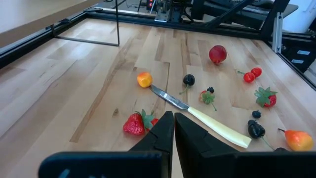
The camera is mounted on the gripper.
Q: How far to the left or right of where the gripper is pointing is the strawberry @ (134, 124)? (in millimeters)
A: left by 47 millimeters
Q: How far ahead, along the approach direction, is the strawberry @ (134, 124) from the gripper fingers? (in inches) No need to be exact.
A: approximately 4 inches
